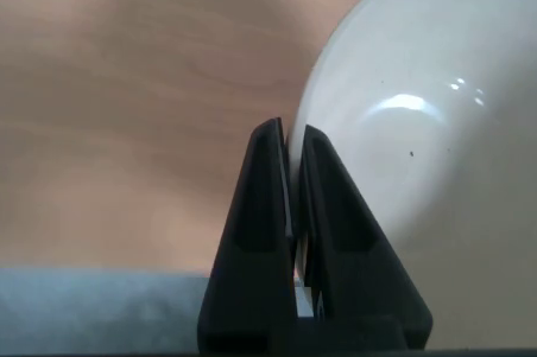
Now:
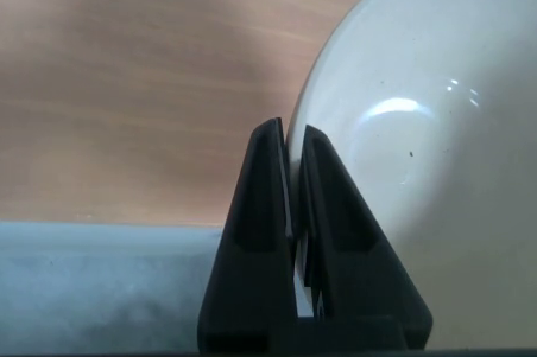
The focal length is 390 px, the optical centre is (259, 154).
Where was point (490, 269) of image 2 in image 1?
out of view
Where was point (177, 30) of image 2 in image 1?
[223, 44]
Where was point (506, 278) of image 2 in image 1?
out of view
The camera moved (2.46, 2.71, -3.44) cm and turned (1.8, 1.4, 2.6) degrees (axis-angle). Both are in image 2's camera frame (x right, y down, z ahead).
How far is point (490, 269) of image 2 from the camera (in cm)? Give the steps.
Same point in image 1: out of view, so can't triangulate
Depth by eye ≈ 15.4 cm
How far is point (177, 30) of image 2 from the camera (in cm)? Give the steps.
Same point in image 1: (223, 44)
Lens distortion: small
Corrected for the turn = (223, 44) rotated by (-1.8, -1.4, -2.6) degrees = (209, 59)
Shift in x = 209 - 177 = 32 px
Pixels from centre = 209 - 259 = -50 px
Depth = (focal length × move right - pixels from centre × move ahead) / shift = (390 × 2.46 - (-50) × (-3.44)) / 32 = (959.4 - 172) / 32 = 787.4 / 32 = 24.6 cm
